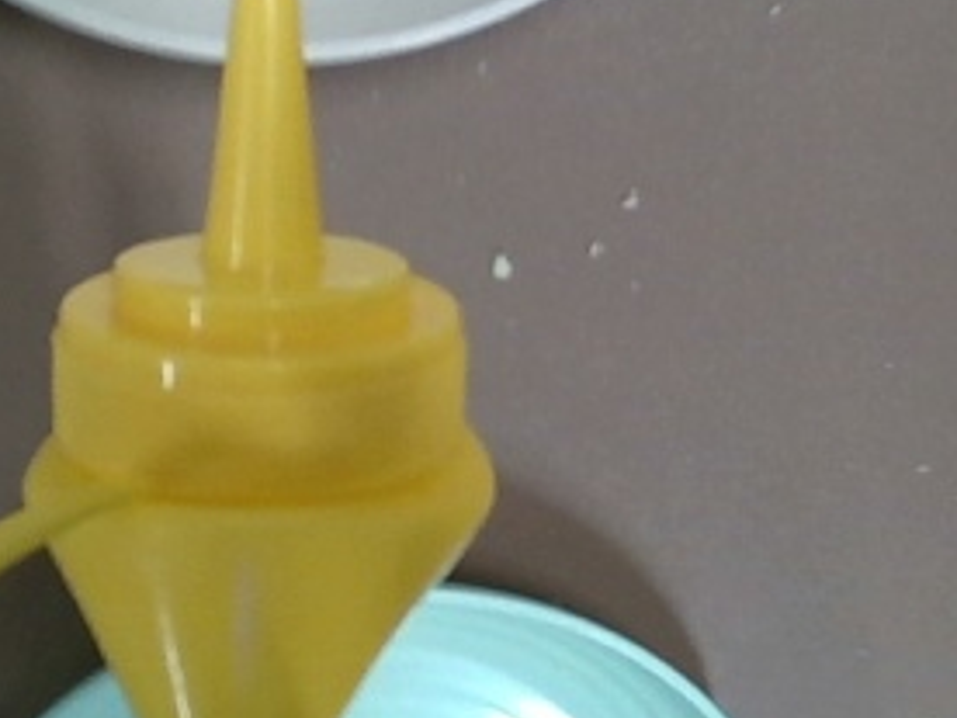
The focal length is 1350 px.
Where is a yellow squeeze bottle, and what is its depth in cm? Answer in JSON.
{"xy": [258, 379], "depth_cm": 10.4}
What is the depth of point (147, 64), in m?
0.258
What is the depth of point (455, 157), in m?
0.270
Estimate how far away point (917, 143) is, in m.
0.280
